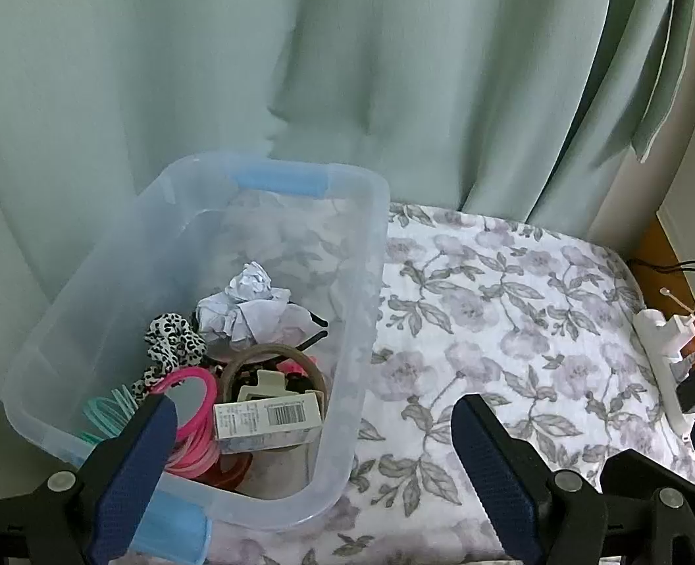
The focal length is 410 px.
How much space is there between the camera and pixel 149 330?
0.322 metres

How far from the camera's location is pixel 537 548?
0.059 meters

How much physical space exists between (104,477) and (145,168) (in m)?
0.460

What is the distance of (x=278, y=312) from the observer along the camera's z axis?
0.368 m

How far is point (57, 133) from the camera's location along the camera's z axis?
24.9cm

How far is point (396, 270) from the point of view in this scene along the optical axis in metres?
0.504

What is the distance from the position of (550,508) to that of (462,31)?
1.619 feet

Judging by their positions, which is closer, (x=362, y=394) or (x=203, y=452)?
(x=362, y=394)

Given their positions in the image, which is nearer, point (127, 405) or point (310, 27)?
point (127, 405)

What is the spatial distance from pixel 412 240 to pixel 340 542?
393mm

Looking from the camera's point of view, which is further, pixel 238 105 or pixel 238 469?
pixel 238 105

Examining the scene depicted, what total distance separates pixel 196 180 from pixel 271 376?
20.1 centimetres

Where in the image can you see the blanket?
(498, 313)

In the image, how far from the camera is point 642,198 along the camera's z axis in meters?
0.502

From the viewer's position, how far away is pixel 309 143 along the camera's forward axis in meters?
0.548

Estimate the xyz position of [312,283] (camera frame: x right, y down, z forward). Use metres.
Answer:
(-0.041, 0.001, 0.476)

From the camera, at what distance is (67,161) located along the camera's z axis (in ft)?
0.890

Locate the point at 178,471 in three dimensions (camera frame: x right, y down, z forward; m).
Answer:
(-0.122, 0.139, 0.255)
